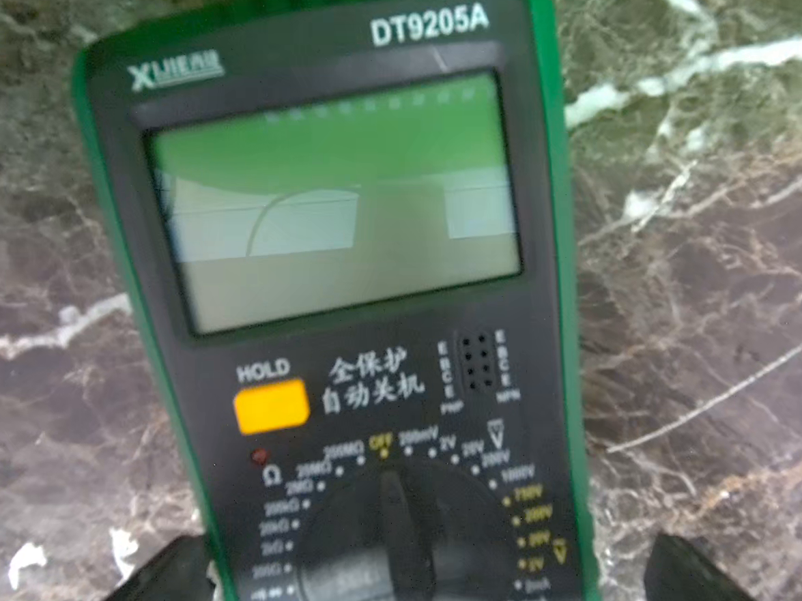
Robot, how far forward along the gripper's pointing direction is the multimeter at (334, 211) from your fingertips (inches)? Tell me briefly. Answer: Roughly 0.7 in.
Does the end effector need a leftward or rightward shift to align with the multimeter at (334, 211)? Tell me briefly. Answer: I'd say left.
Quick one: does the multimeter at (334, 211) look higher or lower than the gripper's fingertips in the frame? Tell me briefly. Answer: The multimeter at (334, 211) is higher in the frame.
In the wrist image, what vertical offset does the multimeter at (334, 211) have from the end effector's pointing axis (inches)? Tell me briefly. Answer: Go 2.5 in up.
